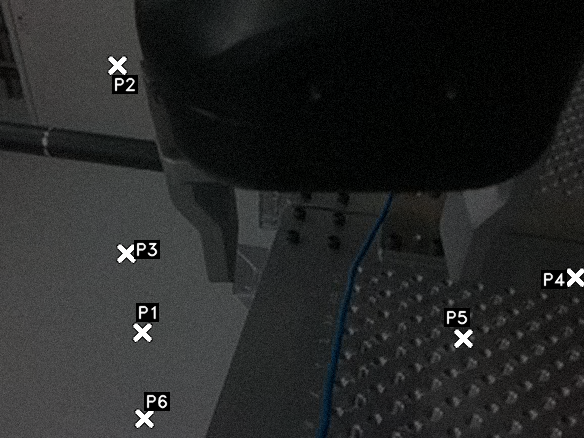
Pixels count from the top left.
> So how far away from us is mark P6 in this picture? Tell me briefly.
I'd estimate 43.7 in.
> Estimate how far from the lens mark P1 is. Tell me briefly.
51.0 in or so.
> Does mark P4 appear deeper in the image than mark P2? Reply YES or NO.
NO
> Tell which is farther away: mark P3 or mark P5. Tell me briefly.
Mark P3 lies farther out.
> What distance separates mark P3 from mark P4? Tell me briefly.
approx 49.3 in
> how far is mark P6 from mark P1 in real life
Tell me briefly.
That's roughly 9.0 in.
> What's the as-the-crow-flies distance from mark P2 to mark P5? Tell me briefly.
Around 63.4 in, point to point.
